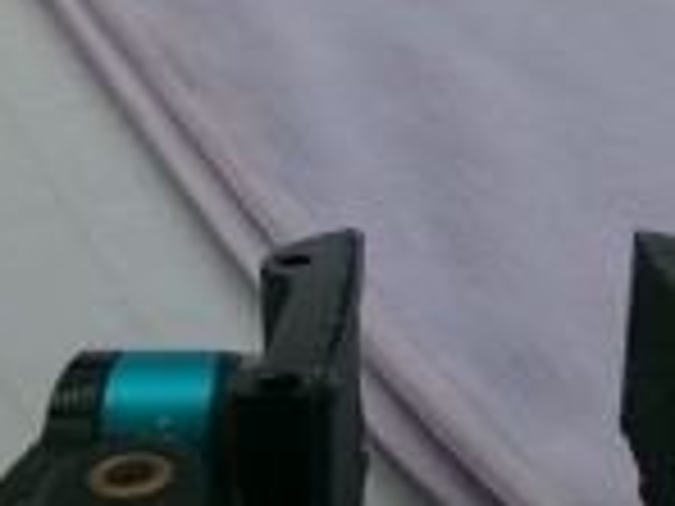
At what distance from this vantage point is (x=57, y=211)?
14.9cm

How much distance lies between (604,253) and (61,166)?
0.092 metres

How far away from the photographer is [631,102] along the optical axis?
0.205 meters

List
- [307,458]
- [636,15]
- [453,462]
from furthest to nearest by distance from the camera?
[636,15] → [453,462] → [307,458]

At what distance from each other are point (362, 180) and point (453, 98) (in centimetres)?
3.2

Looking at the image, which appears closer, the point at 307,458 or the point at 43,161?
the point at 307,458

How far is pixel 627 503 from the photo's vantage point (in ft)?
0.457

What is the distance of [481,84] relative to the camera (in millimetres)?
195

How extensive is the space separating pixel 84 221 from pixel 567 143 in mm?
93

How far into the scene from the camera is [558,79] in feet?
0.664

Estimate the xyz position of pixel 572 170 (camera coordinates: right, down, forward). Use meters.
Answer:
(0.045, -0.015, 0.185)

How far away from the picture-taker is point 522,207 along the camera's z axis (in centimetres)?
17.5

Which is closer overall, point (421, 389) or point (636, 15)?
point (421, 389)

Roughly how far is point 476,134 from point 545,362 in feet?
0.165

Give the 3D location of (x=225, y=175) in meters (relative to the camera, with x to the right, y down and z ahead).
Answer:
(-0.018, -0.012, 0.162)

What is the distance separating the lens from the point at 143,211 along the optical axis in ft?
0.502

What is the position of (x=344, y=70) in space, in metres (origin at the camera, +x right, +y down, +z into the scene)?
(0.002, -0.034, 0.187)

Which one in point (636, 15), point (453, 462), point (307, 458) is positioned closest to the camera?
point (307, 458)

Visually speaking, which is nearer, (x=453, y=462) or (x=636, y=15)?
(x=453, y=462)

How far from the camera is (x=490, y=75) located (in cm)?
19.7

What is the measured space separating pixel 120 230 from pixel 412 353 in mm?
47

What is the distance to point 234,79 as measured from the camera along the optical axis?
6.97 inches

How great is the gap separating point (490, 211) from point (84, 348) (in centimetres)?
7.4
